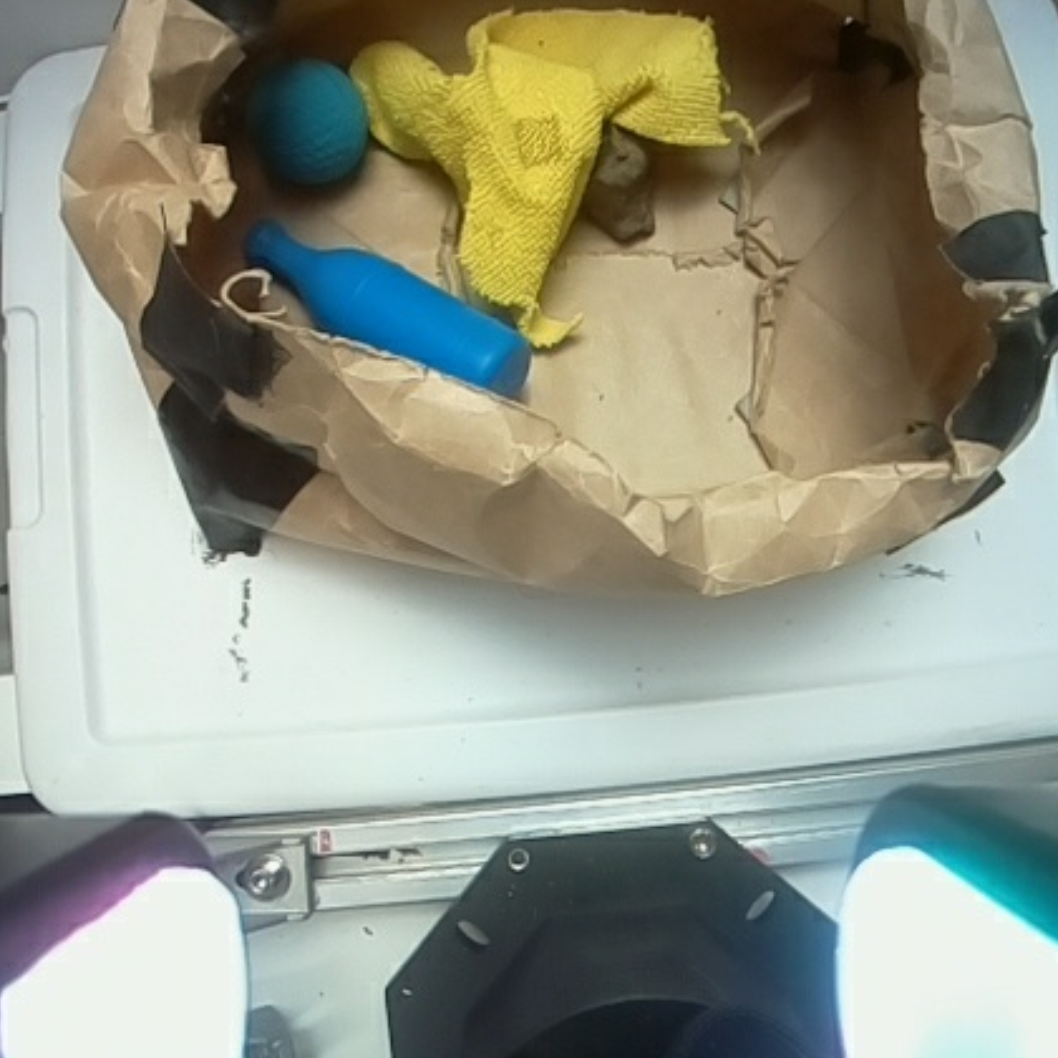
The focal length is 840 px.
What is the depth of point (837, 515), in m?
0.19
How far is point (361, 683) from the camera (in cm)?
28.8
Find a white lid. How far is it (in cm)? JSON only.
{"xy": [578, 663], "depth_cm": 28.7}
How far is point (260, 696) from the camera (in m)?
0.29
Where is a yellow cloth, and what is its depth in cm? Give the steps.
Position in the image: (540, 117)
Edges: (460, 197), (715, 35)
Size in the image = √((715 − 460)² + (197 − 35)²) = 302 px
Physical size ≈ 10.0 cm
Depth = focal length × physical size ÷ size in the image = 840 × 10.0 ÷ 302 = 27.8 cm
